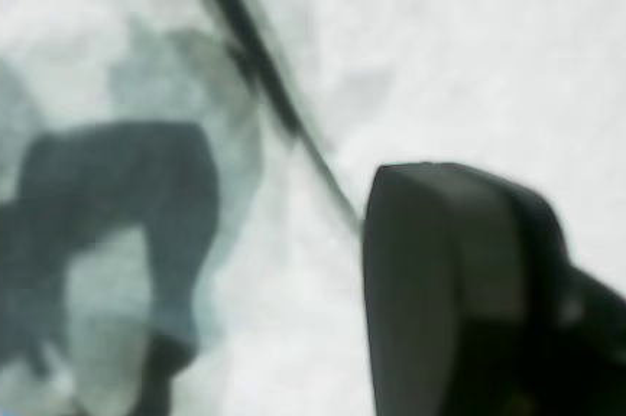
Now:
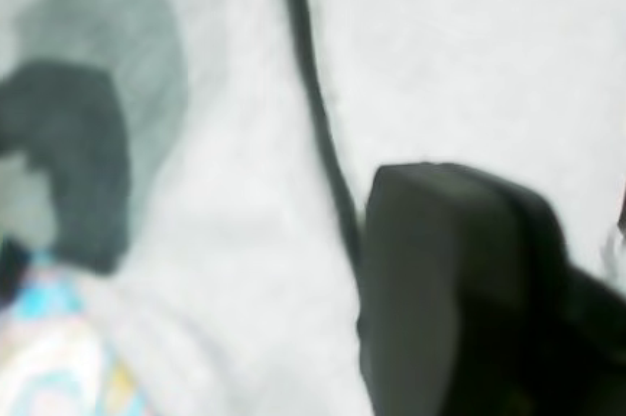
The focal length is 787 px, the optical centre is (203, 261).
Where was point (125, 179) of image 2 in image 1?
[61, 289]
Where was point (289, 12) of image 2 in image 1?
[256, 59]
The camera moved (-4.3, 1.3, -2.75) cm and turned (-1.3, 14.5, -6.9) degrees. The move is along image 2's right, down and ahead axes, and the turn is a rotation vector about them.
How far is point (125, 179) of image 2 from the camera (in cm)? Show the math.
Same point in image 1: (61, 289)
Lens distortion: small
Without the rotation = (61, 289) rotated by (1.3, -14.5, 6.9) degrees = (-160, 241)
Shift in x = -160 - 125 = -285 px
Pixels from centre = -160 - 203 = -363 px
Depth = (focal length · move right - pixels from centre · move ahead) / shift = (787 · (-4.3) - (-363) · (-2.75)) / (-285) = (-3384.1 - 998.25) / (-285) = -4382.35 / (-285) = 15.4 cm
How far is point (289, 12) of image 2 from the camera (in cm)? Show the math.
Same point in image 1: (256, 59)
Lens distortion: small
Without the rotation = (256, 59) rotated by (1.3, -14.5, 6.9) degrees = (81, 33)
Shift in x = 81 - 289 = -208 px
Pixels from centre = 81 - 203 = -122 px
Depth = (focal length · move right - pixels from centre · move ahead) / shift = (787 · (-4.3) - (-122) · (-2.75)) / (-208) = (-3384.1 - 335.5) / (-208) = -3719.6 / (-208) = 17.9 cm
